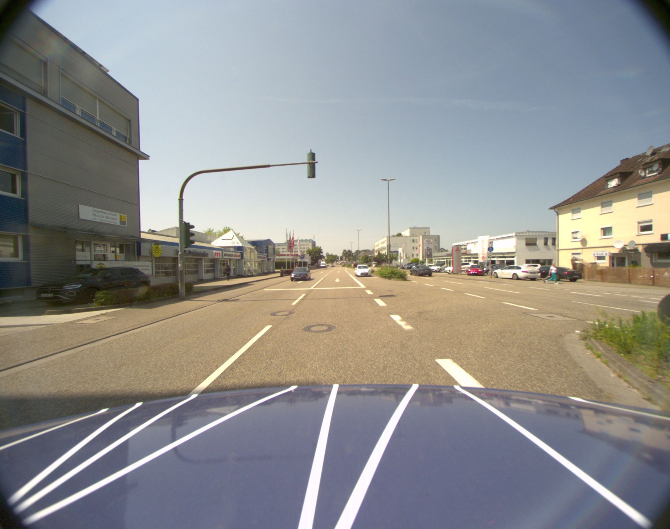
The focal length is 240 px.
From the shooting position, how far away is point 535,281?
22325 millimetres

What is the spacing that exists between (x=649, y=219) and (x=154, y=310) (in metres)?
40.3

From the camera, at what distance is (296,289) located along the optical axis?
53.1ft

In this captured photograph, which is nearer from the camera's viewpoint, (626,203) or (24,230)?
(24,230)

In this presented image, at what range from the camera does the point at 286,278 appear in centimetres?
2716

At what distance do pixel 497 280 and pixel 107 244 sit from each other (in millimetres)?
31649

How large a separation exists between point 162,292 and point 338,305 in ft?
25.6

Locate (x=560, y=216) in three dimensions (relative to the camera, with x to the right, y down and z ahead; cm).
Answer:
(3078, -702, 3228)

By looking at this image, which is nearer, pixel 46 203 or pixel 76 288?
pixel 76 288

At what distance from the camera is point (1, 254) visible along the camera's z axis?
42.0ft

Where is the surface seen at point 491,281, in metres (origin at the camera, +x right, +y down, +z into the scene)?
(14.52, 1.38, 22.04)

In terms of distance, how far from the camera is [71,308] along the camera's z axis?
9.80 meters

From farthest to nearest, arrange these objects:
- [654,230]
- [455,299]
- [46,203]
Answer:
[654,230] > [46,203] > [455,299]

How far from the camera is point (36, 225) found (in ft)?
37.6

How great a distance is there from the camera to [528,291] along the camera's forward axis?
14.5 m

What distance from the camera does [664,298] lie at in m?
12.3

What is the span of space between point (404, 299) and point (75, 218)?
1842 cm

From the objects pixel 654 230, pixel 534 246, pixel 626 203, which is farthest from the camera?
pixel 534 246

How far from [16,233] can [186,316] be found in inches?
411

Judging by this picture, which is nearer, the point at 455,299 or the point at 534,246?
the point at 455,299

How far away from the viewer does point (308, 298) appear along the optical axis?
11721 mm

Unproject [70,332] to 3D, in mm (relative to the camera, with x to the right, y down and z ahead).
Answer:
(-6798, 1659, 6008)

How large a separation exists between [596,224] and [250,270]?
4448 centimetres
